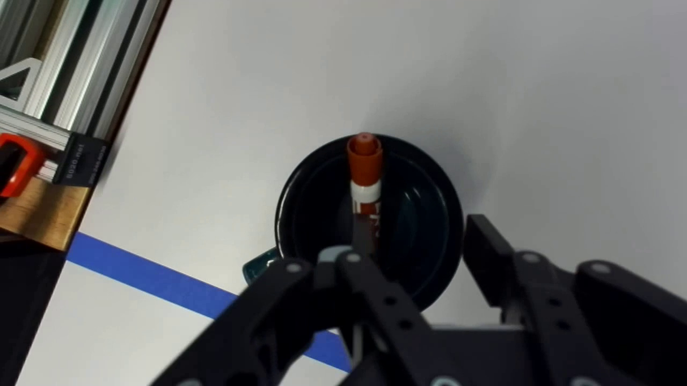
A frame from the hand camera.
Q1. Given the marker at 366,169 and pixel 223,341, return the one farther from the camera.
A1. the marker at 366,169

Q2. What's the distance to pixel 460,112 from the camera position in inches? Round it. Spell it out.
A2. twelve inches

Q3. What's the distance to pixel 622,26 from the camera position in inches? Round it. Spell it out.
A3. twelve inches

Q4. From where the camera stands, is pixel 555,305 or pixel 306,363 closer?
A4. pixel 555,305

